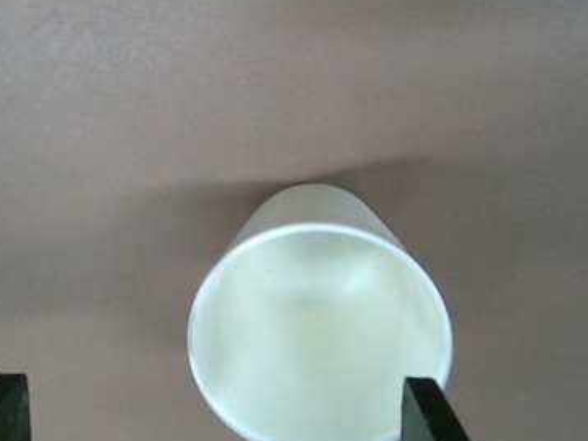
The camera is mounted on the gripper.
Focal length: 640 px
<question>If you want to line up with the cup located at (306, 302), is it a left or a right move?</question>
<answer>right</answer>
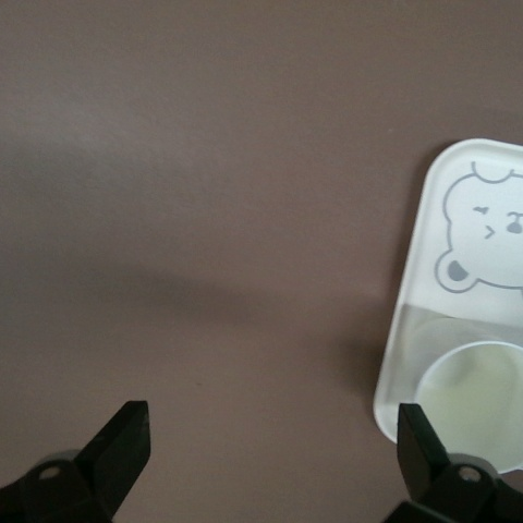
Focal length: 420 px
<question>If you want to line up with the cup located at (488, 397), is it a left or a right move?</question>
<answer>right</answer>
